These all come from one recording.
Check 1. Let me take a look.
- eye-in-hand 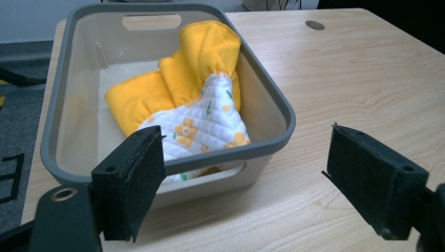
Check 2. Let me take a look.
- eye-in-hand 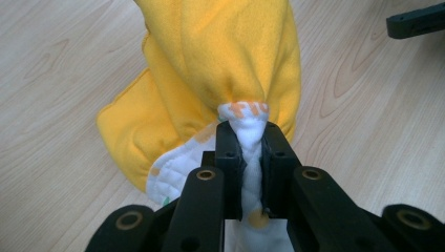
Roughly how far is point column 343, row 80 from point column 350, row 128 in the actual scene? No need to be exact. 53 millimetres
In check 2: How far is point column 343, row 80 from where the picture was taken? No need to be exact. 239 millimetres
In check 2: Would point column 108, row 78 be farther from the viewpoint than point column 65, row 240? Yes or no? yes
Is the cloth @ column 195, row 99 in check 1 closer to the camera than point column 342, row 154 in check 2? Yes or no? no
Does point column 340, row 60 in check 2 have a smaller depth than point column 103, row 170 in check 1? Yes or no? no
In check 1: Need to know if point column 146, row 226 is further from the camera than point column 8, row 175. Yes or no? no
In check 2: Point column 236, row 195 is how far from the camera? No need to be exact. 80 millimetres
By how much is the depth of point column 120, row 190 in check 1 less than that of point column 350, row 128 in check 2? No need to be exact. 160 millimetres
